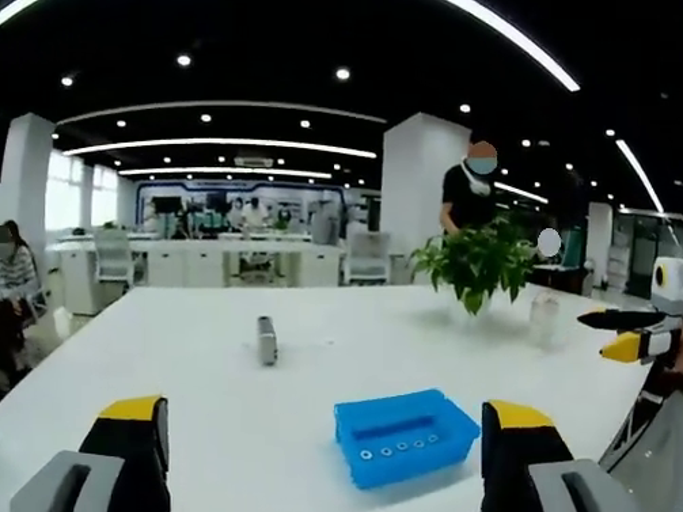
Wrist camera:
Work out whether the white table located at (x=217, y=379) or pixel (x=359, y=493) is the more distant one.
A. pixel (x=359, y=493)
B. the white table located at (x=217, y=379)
B. the white table located at (x=217, y=379)
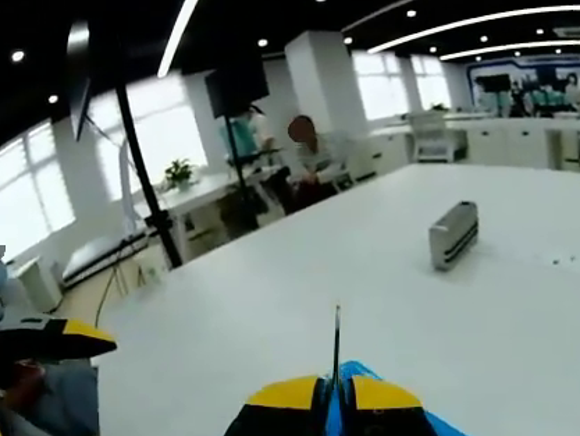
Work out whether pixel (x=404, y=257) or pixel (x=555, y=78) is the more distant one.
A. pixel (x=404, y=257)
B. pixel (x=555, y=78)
B. pixel (x=555, y=78)
